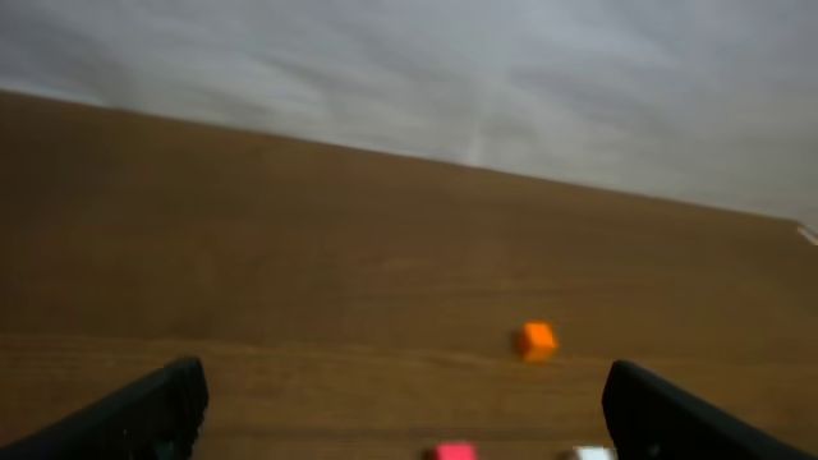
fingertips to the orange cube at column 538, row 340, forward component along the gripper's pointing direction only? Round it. Approximately 25 cm.
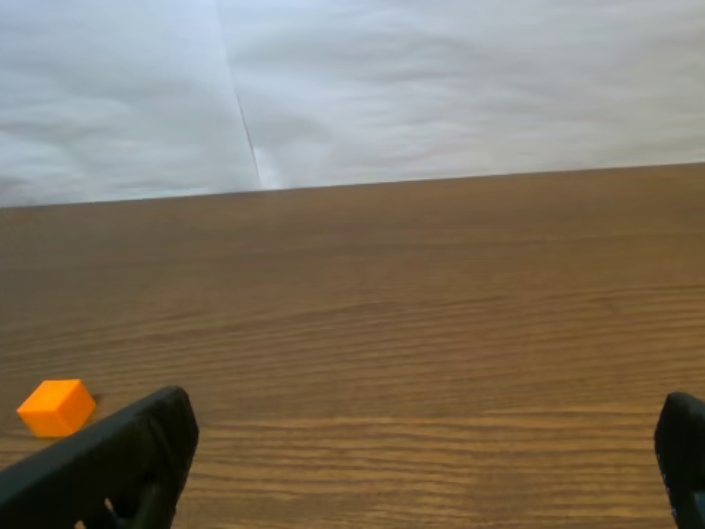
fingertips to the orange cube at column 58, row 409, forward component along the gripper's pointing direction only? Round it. Approximately 15 cm.
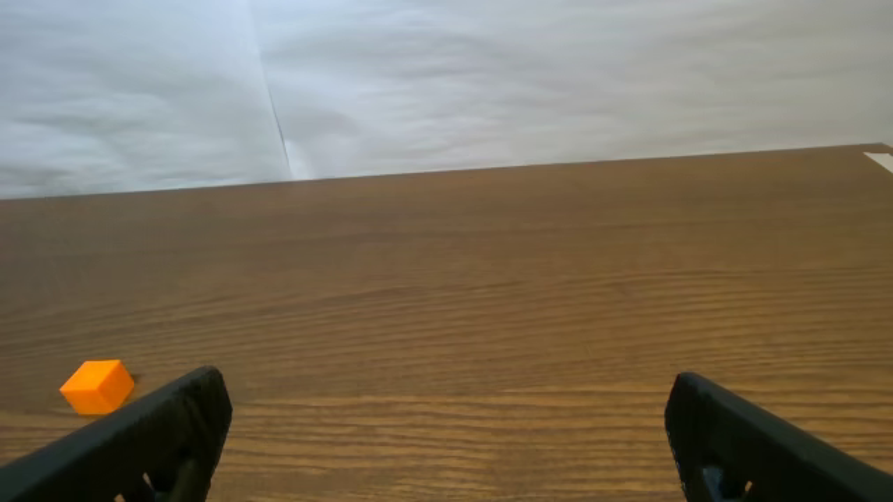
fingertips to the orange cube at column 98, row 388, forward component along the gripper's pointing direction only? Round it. Approximately 15 cm.
